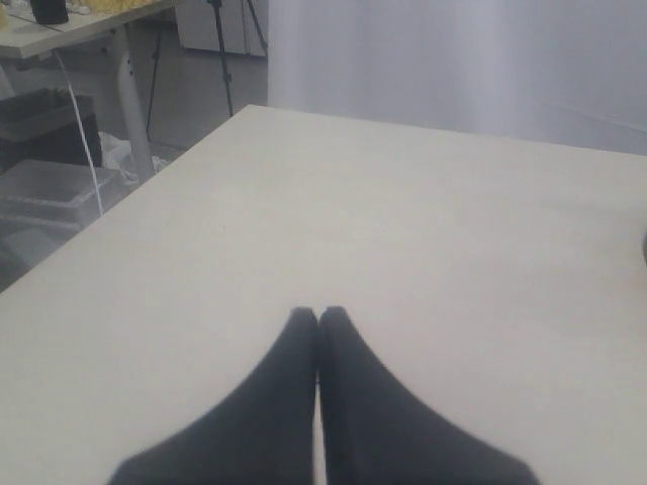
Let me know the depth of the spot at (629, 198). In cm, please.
about 51.8cm
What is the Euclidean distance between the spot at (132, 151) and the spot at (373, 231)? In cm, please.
about 119.6cm
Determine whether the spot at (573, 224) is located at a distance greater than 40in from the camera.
nope
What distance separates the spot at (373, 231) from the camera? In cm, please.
about 46.7cm
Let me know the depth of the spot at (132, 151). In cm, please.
about 147.6cm
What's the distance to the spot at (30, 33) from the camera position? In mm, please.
about 1060mm
